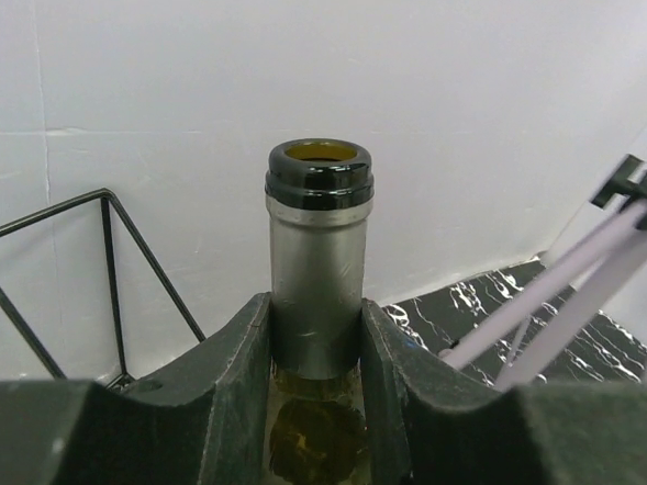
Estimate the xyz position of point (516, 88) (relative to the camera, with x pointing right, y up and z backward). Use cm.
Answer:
(20.1, 16.0, -44.8)

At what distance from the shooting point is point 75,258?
0.292 m

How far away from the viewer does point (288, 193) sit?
106 millimetres

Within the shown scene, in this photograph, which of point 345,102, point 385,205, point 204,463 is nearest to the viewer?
point 204,463

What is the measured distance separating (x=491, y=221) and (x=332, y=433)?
54.0 centimetres

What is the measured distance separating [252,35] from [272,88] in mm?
38

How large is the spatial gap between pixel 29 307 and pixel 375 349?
29.1cm

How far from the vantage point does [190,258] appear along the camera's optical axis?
34.8cm

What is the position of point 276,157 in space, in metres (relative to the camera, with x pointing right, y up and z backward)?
(-0.012, 0.021, -0.109)

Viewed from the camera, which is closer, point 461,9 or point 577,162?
point 461,9

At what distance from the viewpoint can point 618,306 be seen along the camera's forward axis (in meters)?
0.713

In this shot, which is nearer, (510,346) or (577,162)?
(510,346)

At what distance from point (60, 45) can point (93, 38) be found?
0.016 meters

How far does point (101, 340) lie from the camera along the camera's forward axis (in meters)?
0.348

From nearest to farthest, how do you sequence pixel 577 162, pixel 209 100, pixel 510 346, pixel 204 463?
pixel 204 463
pixel 209 100
pixel 510 346
pixel 577 162

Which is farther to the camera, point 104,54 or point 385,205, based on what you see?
point 385,205

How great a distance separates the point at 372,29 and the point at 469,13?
0.325ft

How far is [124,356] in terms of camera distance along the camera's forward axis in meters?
0.372

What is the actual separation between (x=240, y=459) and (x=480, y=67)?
1.336 feet

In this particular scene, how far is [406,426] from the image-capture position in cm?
7.1

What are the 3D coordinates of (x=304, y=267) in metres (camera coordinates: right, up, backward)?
(-0.005, -0.007, -0.114)

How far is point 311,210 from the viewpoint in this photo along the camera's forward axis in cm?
10.6

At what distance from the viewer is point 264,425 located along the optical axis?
123 mm
